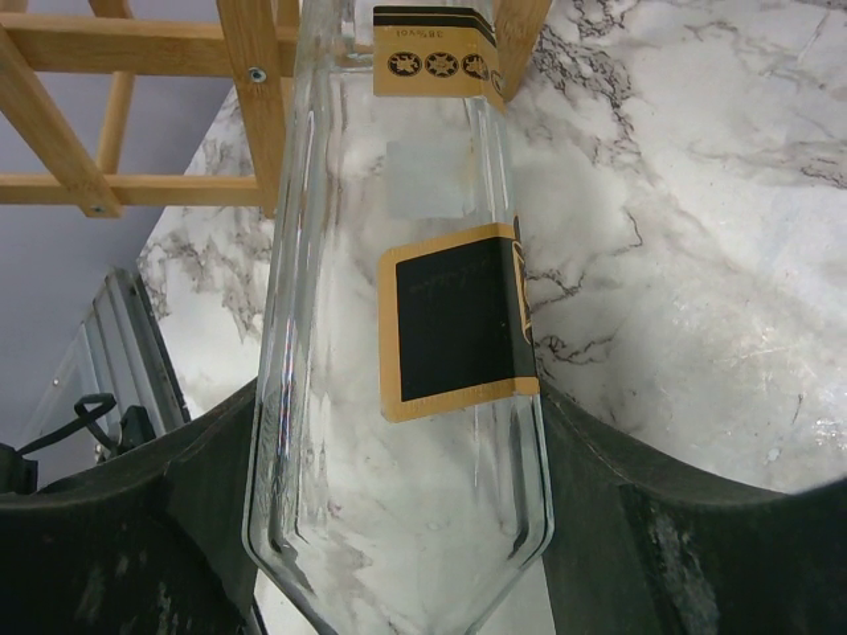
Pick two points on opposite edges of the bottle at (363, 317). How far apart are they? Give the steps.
Actual size ≈ 6.0 cm
Endpoints: (265, 317), (527, 317)
Size in the image = 527 − 265 = 262 px
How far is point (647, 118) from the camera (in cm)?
19.5
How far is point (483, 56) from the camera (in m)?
0.15
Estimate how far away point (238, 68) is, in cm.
19.3
